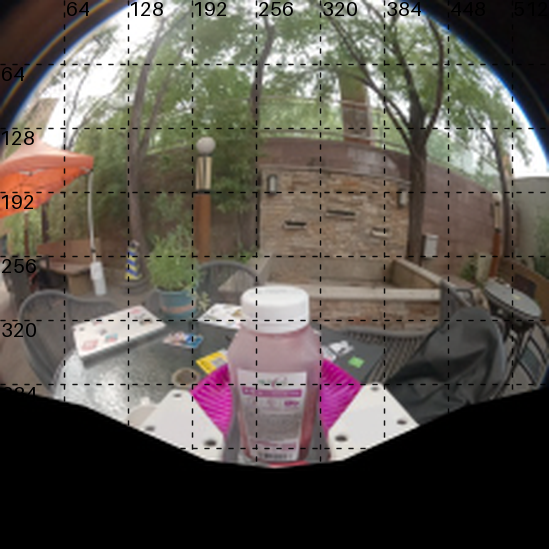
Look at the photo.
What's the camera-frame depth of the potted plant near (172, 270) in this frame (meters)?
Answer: The potted plant near (172, 270) has a depth from the camera of 0.60 m.
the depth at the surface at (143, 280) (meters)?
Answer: From the look of it, the surface at (143, 280) is 2.85 m from the camera.
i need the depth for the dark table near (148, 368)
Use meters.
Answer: The dark table near (148, 368) lies at roughly 0.40 m from the camera.
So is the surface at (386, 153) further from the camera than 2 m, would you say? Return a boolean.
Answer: true
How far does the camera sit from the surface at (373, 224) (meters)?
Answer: From the look of it, the surface at (373, 224) is 3.21 m from the camera.
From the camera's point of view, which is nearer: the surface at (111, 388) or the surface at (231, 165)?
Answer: Between the surface at (231, 165) and the surface at (111, 388), the nearer to the camera turns out to be the surface at (111, 388).
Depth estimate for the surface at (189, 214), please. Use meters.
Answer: Looking through the camera, the surface at (189, 214) is about 2.56 m away.
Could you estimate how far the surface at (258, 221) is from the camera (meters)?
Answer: The distance between the camera and the surface at (258, 221) comes out to 3.40 m.
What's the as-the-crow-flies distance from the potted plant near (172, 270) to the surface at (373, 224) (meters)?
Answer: In the real scene, the potted plant near (172, 270) and the surface at (373, 224) are separated by 3.34 m, point to point.
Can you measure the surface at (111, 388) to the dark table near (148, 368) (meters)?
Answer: The straight-line distance between the surface at (111, 388) and the dark table near (148, 368) is 0.12 m.
